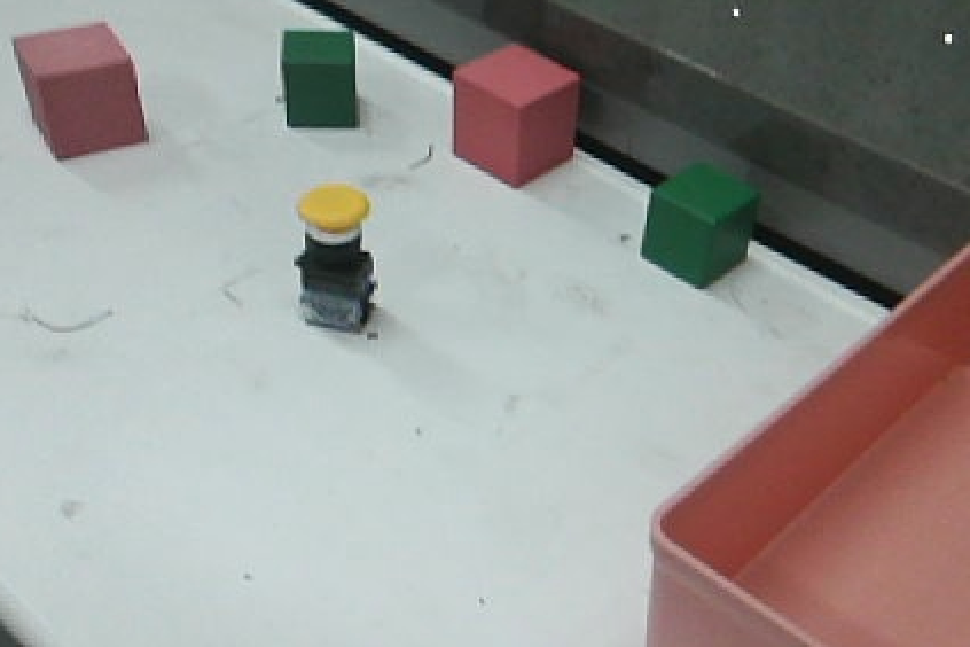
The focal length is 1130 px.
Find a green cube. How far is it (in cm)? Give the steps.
Position in the image: (700, 212)
Opposite edges: (671, 272), (726, 175)
Apparent span = √((726 − 671)² + (272 − 175)²) = 112 px
Real span ≈ 6.5 cm
Distance = focal length × real span / apparent span = 1130 × 6.5 / 112 = 65.6 cm
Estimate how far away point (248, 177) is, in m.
0.735
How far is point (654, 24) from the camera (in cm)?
71.3
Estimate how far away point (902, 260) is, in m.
0.653
